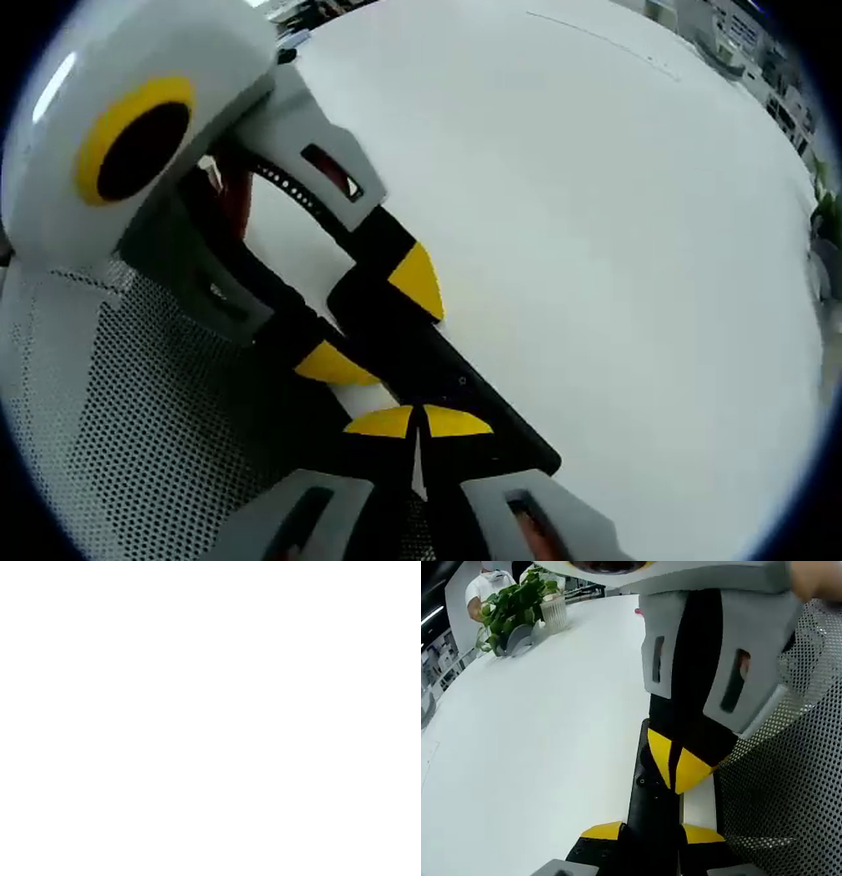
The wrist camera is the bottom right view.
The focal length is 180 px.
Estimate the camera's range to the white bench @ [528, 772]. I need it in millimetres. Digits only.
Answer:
160
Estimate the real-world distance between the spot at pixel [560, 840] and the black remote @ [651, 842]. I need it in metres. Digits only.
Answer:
0.079
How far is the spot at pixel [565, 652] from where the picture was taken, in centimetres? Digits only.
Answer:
36.6
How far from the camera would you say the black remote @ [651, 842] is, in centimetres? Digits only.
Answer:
8.8
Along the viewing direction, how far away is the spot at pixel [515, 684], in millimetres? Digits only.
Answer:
298
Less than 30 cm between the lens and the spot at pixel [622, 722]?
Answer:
yes
